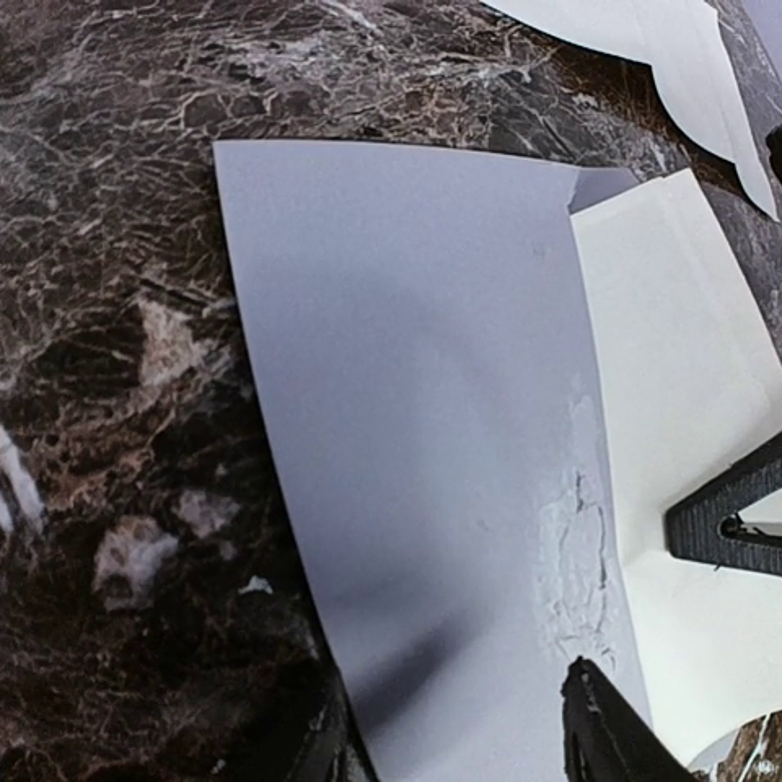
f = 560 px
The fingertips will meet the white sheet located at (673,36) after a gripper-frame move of 120 millimeters right, 164 millimeters up and 238 millimeters forward.
